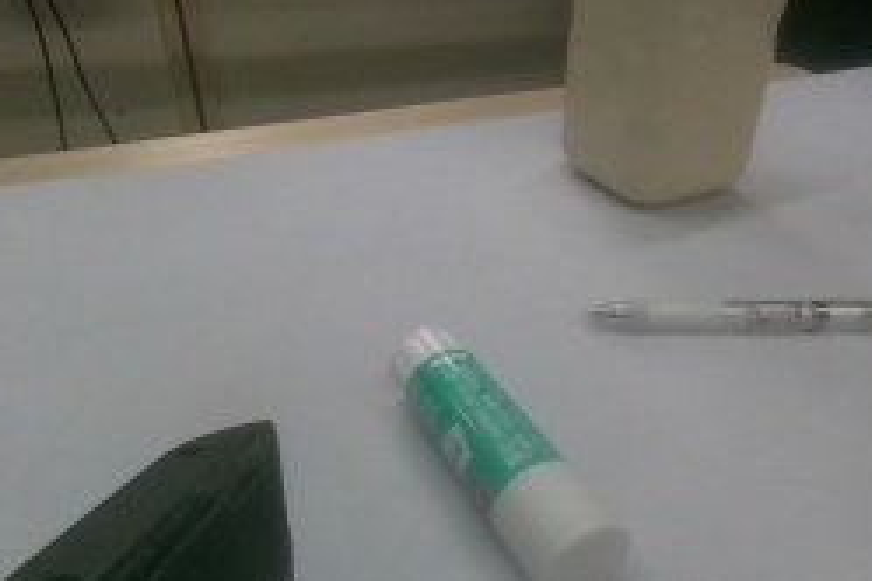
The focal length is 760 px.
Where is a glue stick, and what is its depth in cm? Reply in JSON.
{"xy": [565, 537], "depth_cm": 17.8}
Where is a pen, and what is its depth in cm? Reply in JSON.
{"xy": [772, 316], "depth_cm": 29.6}
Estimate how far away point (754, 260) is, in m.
0.347
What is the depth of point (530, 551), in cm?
18.2
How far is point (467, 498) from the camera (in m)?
0.217
